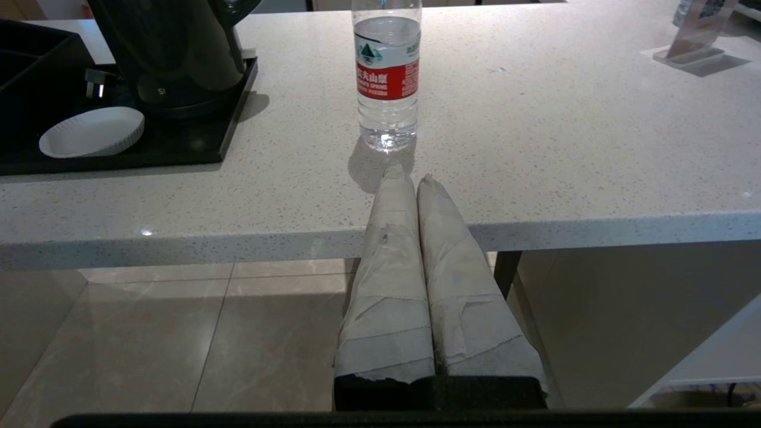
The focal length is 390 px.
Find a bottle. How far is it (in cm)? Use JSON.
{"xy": [387, 18], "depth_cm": 31.1}
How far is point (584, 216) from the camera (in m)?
0.308
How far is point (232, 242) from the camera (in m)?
0.313
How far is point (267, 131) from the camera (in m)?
0.409
